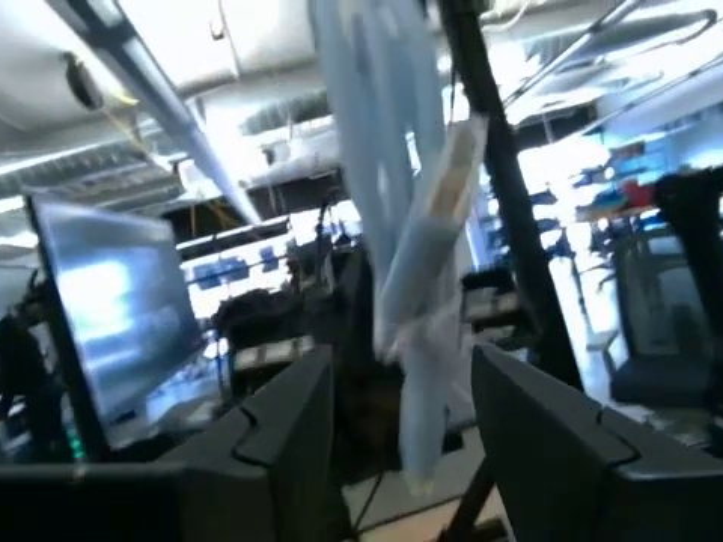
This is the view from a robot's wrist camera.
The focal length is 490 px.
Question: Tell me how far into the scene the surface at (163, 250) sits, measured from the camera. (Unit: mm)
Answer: Approximately 1361 millimeters.

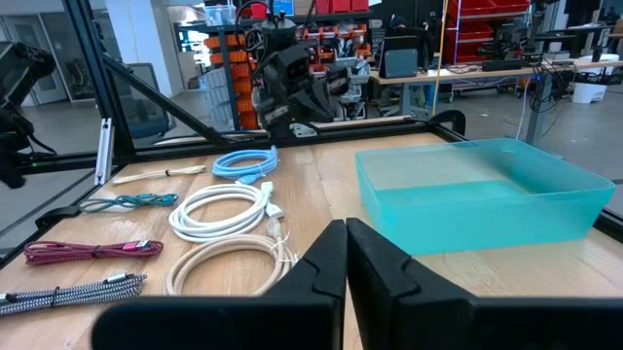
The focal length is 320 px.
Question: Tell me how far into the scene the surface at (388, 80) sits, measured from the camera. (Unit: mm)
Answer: Approximately 2194 millimeters.

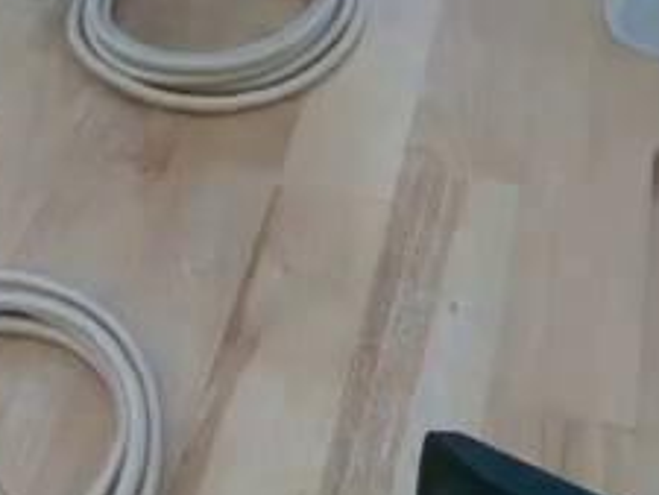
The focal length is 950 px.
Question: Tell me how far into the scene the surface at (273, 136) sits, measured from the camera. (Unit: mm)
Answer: Approximately 423 millimeters.

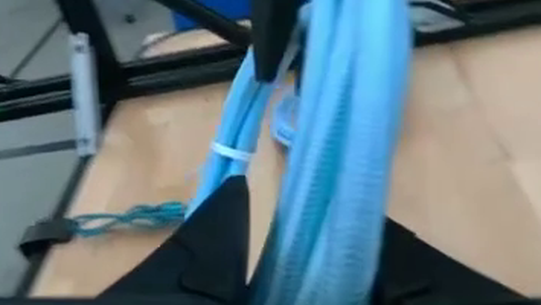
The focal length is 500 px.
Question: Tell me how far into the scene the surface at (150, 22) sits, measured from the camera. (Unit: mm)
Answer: Approximately 3070 millimeters.

